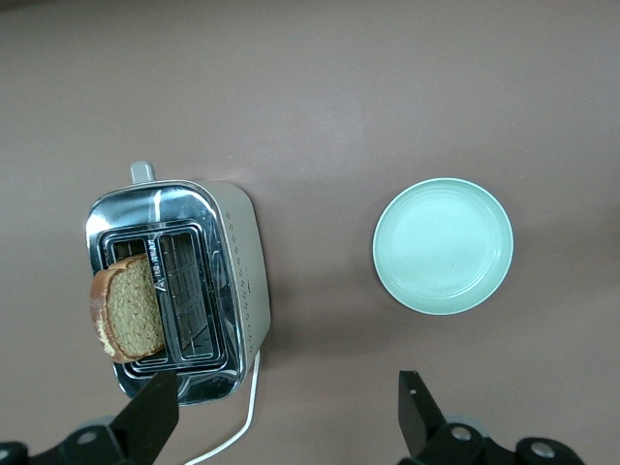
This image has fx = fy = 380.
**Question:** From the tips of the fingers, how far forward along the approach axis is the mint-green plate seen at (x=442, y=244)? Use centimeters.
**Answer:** about 39.2 cm

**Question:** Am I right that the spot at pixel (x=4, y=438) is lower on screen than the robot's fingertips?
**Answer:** yes

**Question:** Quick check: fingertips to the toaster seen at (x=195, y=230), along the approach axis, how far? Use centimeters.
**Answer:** about 23.1 cm

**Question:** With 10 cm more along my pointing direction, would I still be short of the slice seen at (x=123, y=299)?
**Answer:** yes

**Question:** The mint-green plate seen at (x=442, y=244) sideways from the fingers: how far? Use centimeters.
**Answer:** right 20.0 cm

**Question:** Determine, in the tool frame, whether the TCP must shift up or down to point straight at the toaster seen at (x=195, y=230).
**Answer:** up

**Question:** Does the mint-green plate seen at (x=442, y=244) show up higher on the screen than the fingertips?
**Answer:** yes

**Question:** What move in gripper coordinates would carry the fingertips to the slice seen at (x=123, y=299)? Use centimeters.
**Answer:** left 18.3 cm, down 2.1 cm, forward 21.3 cm

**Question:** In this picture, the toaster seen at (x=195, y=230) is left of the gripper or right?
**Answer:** left

